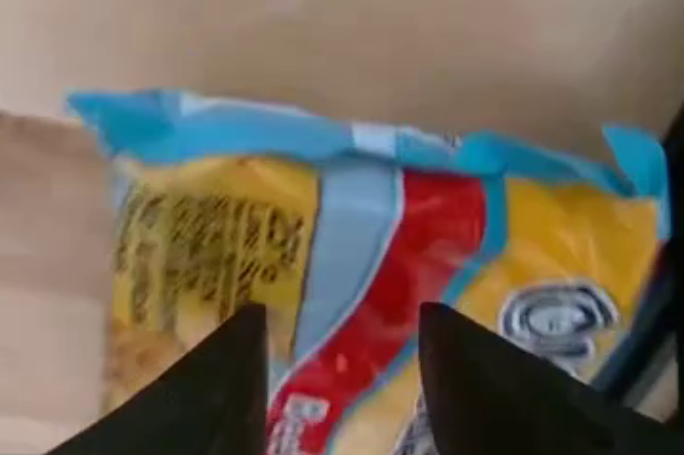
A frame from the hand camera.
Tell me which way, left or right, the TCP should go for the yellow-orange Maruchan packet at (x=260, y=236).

left

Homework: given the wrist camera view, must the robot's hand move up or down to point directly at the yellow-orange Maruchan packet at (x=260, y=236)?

up

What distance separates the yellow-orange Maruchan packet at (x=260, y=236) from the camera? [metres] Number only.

0.107

